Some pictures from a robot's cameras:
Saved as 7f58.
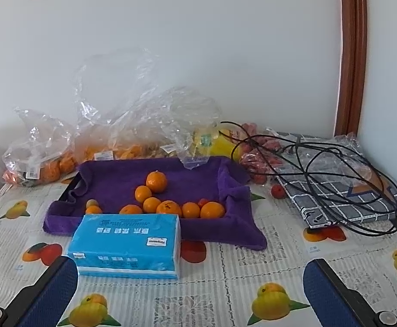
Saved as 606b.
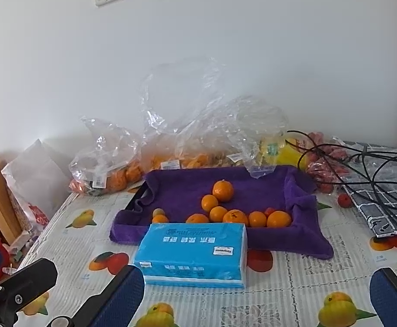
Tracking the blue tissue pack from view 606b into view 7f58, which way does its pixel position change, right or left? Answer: left
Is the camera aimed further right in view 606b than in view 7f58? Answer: no
